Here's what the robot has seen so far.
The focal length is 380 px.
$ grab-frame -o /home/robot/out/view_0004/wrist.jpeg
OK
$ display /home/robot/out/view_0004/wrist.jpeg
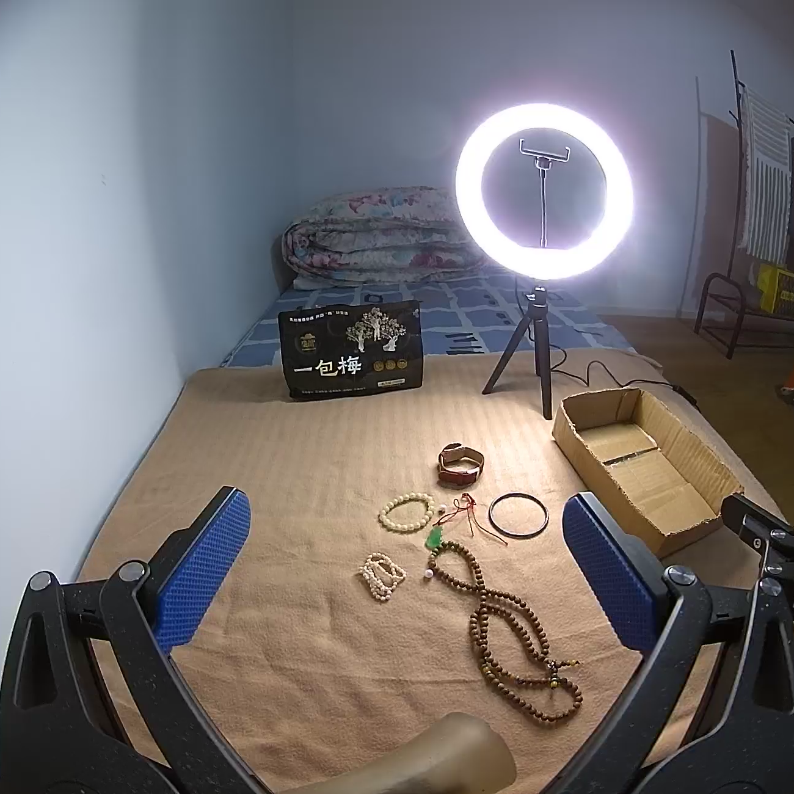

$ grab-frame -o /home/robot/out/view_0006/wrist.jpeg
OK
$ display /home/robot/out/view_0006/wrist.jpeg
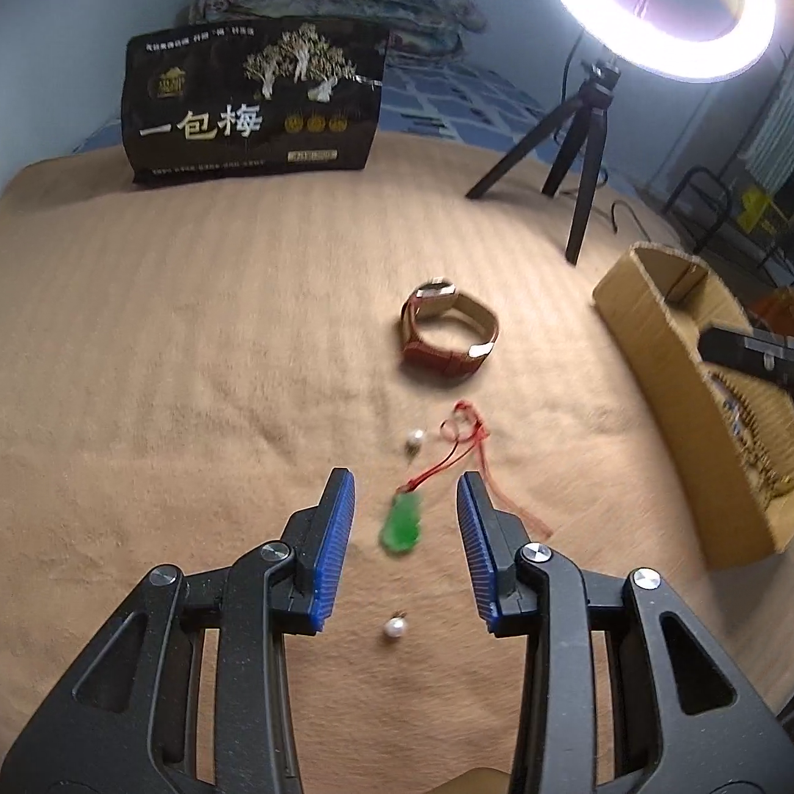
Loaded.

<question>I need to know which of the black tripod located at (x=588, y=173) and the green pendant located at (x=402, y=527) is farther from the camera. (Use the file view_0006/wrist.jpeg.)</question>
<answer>the black tripod</answer>
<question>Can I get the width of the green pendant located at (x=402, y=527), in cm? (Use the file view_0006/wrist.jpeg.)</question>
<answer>approximately 1.7 cm</answer>
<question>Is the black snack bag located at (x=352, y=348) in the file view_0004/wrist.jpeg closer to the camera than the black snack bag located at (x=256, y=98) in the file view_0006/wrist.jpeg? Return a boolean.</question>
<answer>false</answer>
